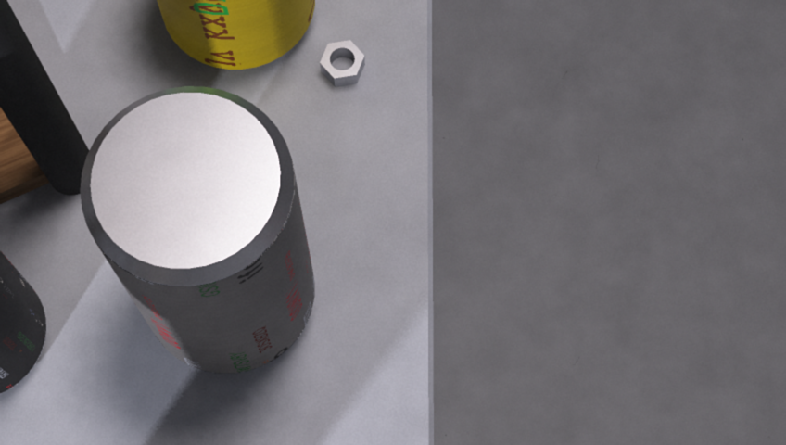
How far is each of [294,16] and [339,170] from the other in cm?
6.4

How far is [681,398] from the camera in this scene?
145.5cm

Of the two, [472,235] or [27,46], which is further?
[472,235]

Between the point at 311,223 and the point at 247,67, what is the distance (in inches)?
2.80

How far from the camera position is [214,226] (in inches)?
16.08

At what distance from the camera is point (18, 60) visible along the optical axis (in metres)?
0.438

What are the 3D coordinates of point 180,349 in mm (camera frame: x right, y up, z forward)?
(-77, -46, 490)

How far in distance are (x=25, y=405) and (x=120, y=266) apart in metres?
0.132

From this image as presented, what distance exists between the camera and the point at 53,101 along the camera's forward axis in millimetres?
476

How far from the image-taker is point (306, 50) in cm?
56.4

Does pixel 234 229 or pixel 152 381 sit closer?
pixel 234 229

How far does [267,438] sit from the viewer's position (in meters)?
0.509

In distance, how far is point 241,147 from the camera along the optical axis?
1.369 ft

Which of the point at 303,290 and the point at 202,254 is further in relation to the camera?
the point at 303,290

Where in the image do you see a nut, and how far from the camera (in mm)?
[342, 52], 559 mm

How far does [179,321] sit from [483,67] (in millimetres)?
1175

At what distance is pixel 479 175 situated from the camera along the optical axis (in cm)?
154.2

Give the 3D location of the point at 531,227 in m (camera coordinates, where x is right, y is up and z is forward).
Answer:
(0.156, -0.006, 1.521)
